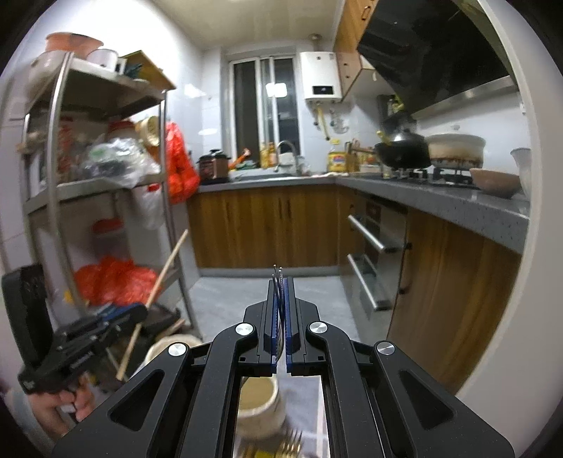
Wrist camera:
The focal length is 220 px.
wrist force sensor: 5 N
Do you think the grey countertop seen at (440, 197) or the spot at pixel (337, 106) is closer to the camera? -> grey countertop seen at (440, 197)
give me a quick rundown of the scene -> It's a kitchen seen from behind a black gripper at the bottom of the frame. An L-shaped counter runs along the back and right, with cooking pots on the right side and a window behind the sink. A metal shelving rack full of bags and containers stands on the left.
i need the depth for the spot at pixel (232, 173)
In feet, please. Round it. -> 7
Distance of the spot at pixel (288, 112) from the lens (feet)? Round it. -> 7
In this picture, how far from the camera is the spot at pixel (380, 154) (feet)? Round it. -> 3
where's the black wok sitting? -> On the stove, right side
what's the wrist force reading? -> The wrist force sensor reads 5 N.
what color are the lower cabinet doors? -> Brown wood
